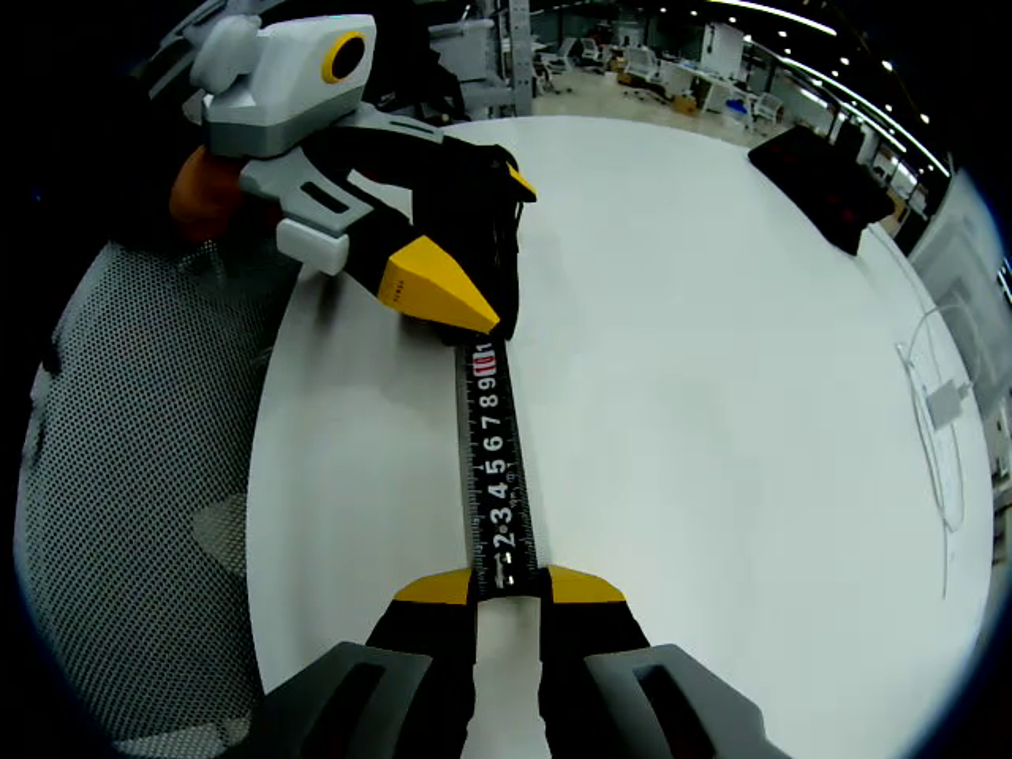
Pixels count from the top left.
Find the true width of the tape measure. (in cm) Roughly is fine. Number only. -> 2
Camera-to-tape measure range? (in cm) Roughly is fine. Number only. -> 11
